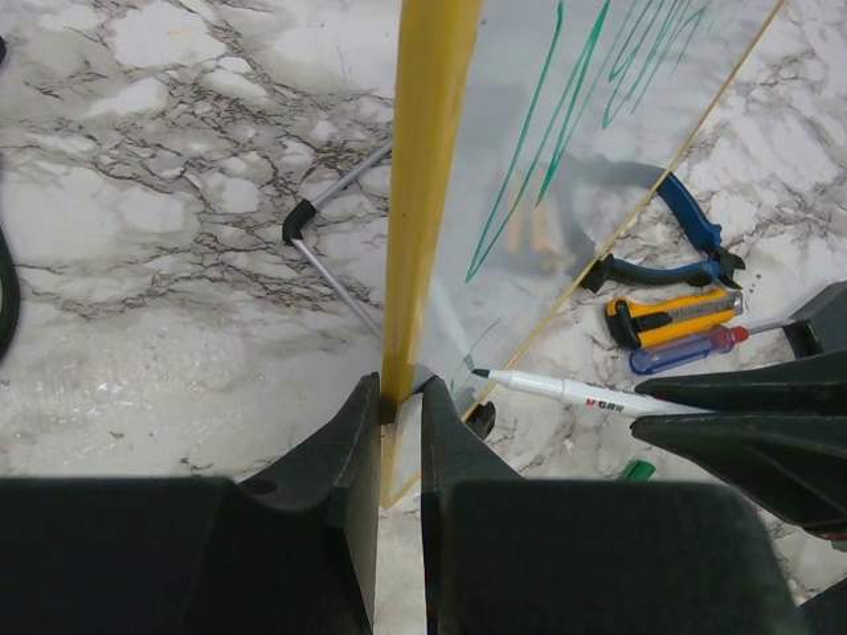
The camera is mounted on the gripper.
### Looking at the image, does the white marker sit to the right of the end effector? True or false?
true

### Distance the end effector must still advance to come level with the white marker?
28 mm

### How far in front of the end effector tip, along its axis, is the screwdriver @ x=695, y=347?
161 mm

